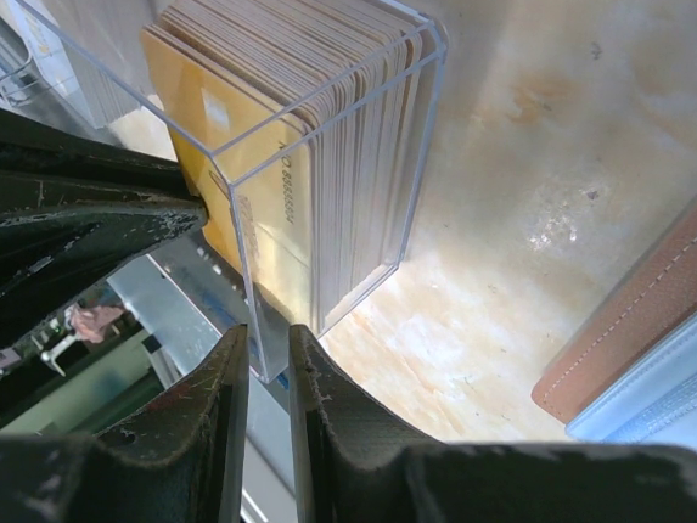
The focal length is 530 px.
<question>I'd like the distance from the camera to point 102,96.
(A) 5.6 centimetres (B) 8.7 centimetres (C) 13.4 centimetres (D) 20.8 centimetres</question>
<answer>D</answer>
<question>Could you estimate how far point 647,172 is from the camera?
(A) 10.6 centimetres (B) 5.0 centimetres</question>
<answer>A</answer>
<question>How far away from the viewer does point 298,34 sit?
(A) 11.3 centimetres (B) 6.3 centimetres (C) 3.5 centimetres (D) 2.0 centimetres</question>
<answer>A</answer>
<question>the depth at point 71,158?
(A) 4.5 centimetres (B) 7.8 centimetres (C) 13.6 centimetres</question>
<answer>C</answer>
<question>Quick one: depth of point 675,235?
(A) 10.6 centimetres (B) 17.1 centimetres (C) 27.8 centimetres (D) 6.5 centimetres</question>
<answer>A</answer>
